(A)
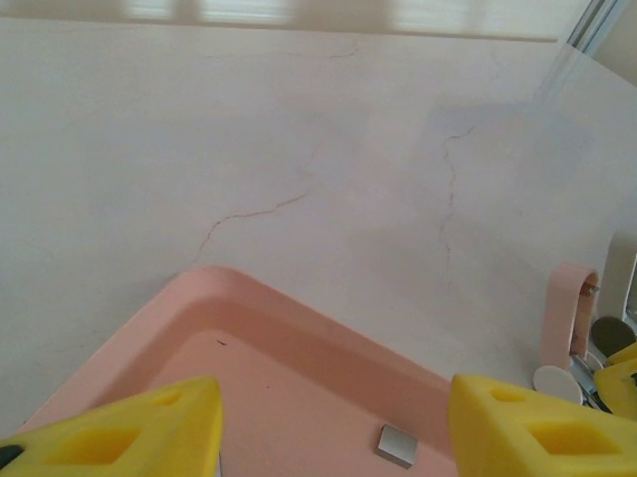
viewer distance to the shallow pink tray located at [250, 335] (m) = 0.216
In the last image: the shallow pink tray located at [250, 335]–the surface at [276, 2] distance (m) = 0.433
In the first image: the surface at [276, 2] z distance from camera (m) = 0.506
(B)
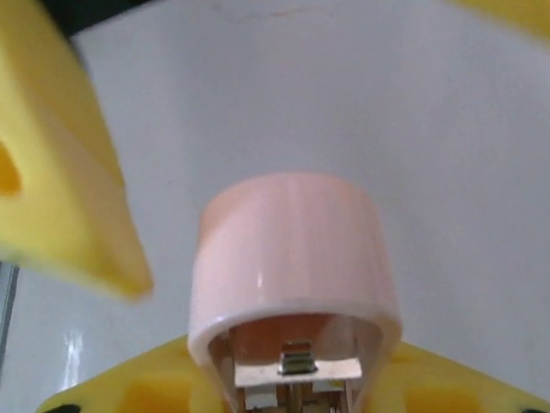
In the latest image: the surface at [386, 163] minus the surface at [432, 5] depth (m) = -0.114
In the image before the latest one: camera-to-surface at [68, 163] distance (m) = 0.286
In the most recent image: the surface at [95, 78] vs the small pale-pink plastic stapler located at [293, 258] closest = small pale-pink plastic stapler located at [293, 258]
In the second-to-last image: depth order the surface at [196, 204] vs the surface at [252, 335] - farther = surface at [196, 204]
